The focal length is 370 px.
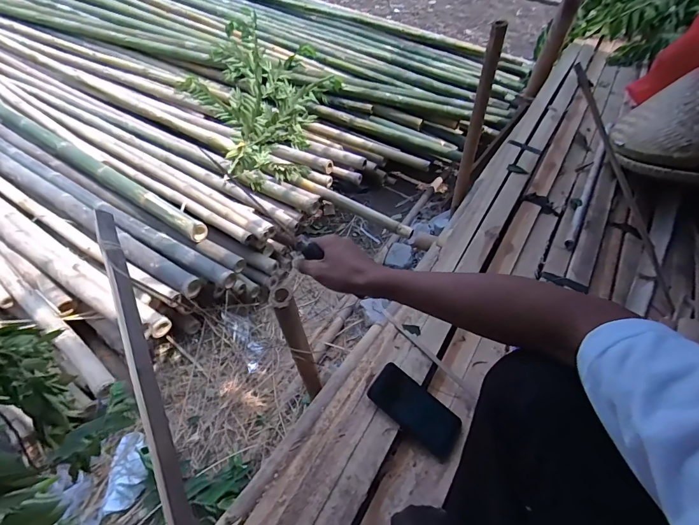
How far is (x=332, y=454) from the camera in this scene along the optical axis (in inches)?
24.49

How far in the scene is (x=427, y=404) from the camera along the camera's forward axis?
674 mm

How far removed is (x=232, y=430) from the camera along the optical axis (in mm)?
1355

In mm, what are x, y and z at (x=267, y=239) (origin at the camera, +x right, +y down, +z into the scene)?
(-365, -103, 1649)

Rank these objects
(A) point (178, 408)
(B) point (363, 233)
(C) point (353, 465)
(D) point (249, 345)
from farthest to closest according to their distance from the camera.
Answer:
(B) point (363, 233), (D) point (249, 345), (A) point (178, 408), (C) point (353, 465)

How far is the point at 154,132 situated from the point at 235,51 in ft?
2.526

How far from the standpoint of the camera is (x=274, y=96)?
91.71 inches

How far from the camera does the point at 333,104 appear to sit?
7.423 feet

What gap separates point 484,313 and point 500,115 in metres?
1.953

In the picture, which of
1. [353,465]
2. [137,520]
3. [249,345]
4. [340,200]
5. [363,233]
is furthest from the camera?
[363,233]

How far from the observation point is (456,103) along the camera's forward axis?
2.044 m

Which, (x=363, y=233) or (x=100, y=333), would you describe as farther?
(x=363, y=233)

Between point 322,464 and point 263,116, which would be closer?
point 322,464

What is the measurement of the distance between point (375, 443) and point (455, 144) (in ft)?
6.126

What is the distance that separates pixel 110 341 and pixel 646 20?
2.511 m

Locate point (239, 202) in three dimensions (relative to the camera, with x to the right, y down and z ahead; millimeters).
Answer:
(-544, -296, 1836)

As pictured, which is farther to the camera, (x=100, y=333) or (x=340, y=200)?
(x=340, y=200)

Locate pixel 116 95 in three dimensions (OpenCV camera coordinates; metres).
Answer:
(-1.453, -1.037, 2.320)

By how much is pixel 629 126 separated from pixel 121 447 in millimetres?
1886

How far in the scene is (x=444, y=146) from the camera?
2134 mm

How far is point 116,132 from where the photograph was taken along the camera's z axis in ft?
7.007

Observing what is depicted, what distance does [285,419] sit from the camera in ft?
4.513

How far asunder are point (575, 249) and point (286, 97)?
193.2cm
